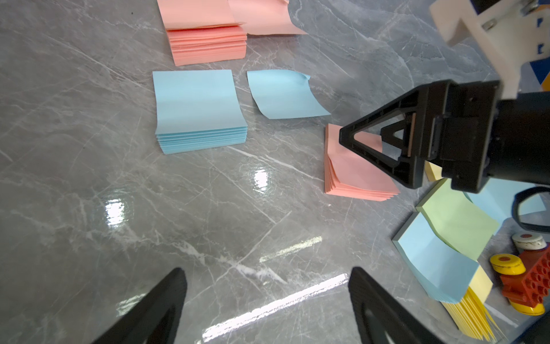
[request] Which side edge of the image is the pink page at pixel 182,13 not nearer to than the loose-looking blue page at pixel 493,199, left or right?
[reply] right
[request] In the camera image, does the loose-looking blue page at pixel 493,199 fail to be on the gripper's right?
[reply] no
[request] Were the photo printed and hung upside down on a wall, which of the loose-looking blue page at pixel 493,199 or the pink page at pixel 182,13 would be seen nearer the floor?
[reply] the pink page
[request] Is the pixel column number of the green page at pixel 463,226 higher than that of the image's centre column?
[reply] yes
